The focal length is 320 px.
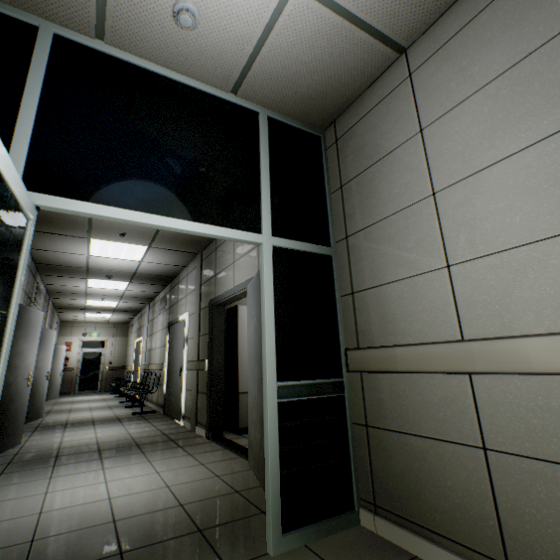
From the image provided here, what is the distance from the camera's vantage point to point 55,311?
11.9 m

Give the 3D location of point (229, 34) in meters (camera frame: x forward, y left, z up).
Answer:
(2.12, 0.35, 1.71)

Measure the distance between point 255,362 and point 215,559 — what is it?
5.44ft

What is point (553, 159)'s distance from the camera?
5.03ft

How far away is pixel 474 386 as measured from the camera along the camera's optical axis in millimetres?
1764

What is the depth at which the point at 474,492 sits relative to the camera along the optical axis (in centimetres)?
173

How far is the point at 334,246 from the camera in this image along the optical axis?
2.83 metres

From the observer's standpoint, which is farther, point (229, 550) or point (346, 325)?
point (346, 325)

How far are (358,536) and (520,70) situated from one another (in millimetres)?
2921

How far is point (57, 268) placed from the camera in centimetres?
702

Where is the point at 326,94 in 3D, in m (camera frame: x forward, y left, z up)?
(2.68, -0.39, 1.60)

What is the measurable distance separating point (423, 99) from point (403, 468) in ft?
8.02

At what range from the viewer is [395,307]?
2.24 metres

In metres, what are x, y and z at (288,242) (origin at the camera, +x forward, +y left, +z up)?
(2.57, -0.06, 0.31)

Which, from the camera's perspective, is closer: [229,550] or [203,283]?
[229,550]

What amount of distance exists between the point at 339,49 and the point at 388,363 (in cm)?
228

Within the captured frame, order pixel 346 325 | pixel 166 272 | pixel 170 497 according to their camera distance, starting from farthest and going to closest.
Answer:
pixel 166 272 → pixel 170 497 → pixel 346 325

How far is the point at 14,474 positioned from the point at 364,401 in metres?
3.98

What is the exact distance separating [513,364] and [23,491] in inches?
164

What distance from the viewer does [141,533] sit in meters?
2.24

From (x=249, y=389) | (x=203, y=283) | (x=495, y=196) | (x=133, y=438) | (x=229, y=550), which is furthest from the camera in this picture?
(x=203, y=283)

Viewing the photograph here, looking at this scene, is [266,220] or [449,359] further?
[266,220]

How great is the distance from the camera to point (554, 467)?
57.4 inches
